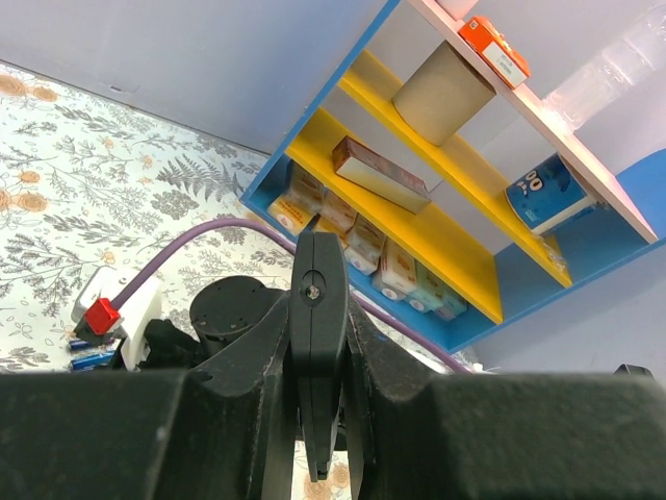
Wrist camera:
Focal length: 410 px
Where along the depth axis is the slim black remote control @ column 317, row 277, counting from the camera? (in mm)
about 94 mm
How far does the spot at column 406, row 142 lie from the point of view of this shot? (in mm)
about 575 mm
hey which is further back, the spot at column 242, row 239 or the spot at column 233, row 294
the spot at column 242, row 239
